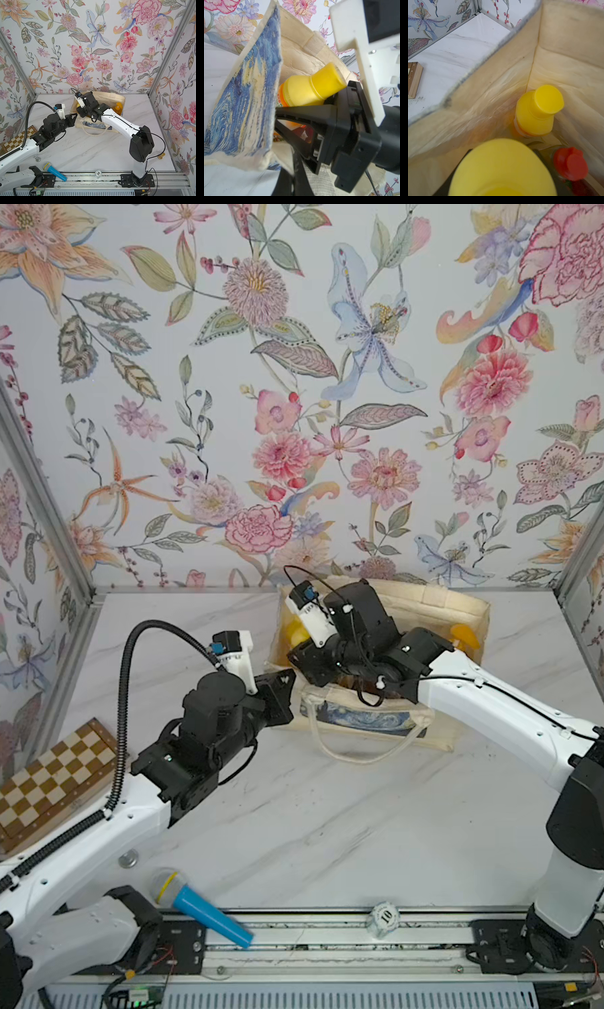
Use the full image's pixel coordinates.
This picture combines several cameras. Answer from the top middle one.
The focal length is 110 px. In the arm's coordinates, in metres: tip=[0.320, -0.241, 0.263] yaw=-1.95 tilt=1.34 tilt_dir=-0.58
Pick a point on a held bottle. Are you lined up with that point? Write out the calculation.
Held bottle: at (311, 89)
Going straight down, the gripper lands at: (215, 191)
Error right in the image ≈ -0.006 m (measured parallel to the ground, though from here the point appears right of the landing spot)
Error up in the image ≈ 0.048 m
Image right, in the arm's axes = (cos(yaw), sin(yaw)) = (cos(-1.95), sin(-1.95)) = (-0.370, -0.929)
Image up, in the arm's axes = (-sin(yaw), cos(yaw)) = (0.929, -0.370)
Move = error right · image right + error up · image up = -0.006 · (-0.370, -0.929) + 0.048 · (0.929, -0.370) = (0.047, -0.012) m
New position = tip + move = (0.320, -0.241) + (0.047, -0.012) = (0.367, -0.253) m
Distance to move = √(0.047² + (-0.012)²) = 0.049 m
Lined up (within 0.02 m)? 0.049 ≥ 0.02, so no
